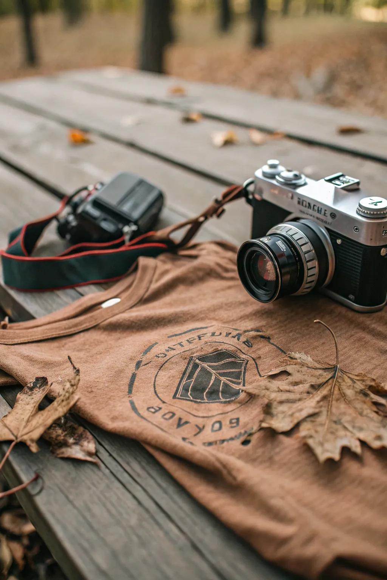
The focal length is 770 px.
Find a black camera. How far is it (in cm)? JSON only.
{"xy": [112, 210], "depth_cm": 68.8}
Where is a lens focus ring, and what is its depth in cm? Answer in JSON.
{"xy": [303, 254], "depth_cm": 56.2}
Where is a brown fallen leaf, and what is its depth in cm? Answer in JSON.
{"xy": [71, 440], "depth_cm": 48.8}
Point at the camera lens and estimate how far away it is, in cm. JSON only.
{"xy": [286, 260], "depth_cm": 55.8}
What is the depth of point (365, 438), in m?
0.462
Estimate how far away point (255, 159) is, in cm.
88.2
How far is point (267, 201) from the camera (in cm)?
62.6
